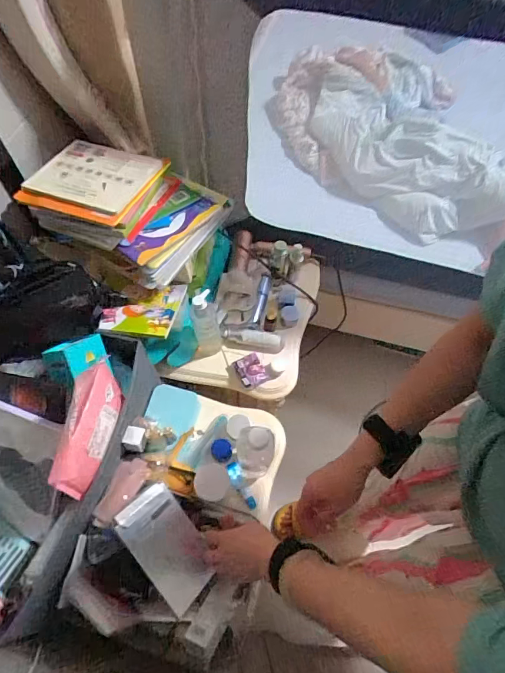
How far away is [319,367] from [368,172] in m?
0.610

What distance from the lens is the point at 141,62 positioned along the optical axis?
0.776m

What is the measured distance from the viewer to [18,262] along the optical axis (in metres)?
0.593

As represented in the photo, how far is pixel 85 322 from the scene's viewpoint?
26.10 inches

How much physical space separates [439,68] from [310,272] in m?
0.903

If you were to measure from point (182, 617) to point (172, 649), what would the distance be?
0.160 ft

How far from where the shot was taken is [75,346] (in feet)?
2.090

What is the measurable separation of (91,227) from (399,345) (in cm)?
100.1

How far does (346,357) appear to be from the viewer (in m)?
1.298

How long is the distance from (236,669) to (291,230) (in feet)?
2.899

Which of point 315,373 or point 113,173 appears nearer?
point 113,173

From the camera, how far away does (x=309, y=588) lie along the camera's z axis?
16.24 inches

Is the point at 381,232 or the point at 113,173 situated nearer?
the point at 113,173

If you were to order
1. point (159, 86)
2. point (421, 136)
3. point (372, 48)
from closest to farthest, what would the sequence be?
point (159, 86) → point (421, 136) → point (372, 48)

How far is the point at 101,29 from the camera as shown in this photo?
67.6 cm

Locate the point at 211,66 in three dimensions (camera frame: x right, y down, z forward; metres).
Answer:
(-0.078, -0.511, 0.733)

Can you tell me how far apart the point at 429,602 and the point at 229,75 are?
34.70 inches

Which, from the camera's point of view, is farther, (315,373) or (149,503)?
(315,373)

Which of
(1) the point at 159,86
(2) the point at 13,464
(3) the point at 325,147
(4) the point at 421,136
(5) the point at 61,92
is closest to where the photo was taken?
(2) the point at 13,464

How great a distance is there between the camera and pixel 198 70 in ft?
2.393

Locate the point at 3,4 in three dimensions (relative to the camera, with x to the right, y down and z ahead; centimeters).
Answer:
(-34.6, -46.1, 53.8)

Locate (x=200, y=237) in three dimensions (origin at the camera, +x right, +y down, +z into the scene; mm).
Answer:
(-100, -191, 753)

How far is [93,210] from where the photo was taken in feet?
2.140
